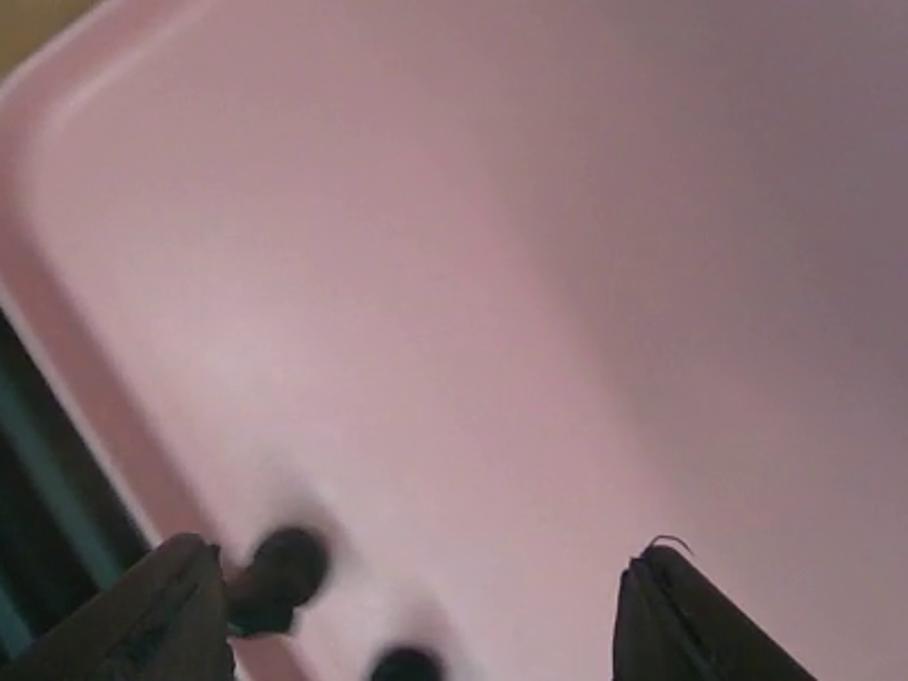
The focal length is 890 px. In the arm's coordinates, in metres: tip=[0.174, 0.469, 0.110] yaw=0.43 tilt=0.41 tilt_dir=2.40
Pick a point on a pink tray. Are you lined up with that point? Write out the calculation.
Pink tray: pixel (627, 153)
Spot straight below the gripper: (503, 405)
Offset right in the image ≈ 0.024 m
Offset up in the image ≈ 0.052 m
Image right, in the arm's axes = (cos(yaw), sin(yaw)) = (cos(0.43), sin(0.43)) = (0.909, 0.417)
Image up, in the arm's axes = (-sin(yaw), cos(yaw)) = (-0.417, 0.909)
Move = offset right × image right + offset up × image up = 0.024 × (0.909, 0.417) + 0.052 × (-0.417, 0.909) = (0.000, 0.057) m
Goal = tip + move = (0.174, 0.469) + (0.000, 0.057) = (0.174, 0.526) m
Length of the move = √(0.000² + 0.057²) = 0.057 m
Lined up (within 0.02 m)? 0.057 ≥ 0.02, so no
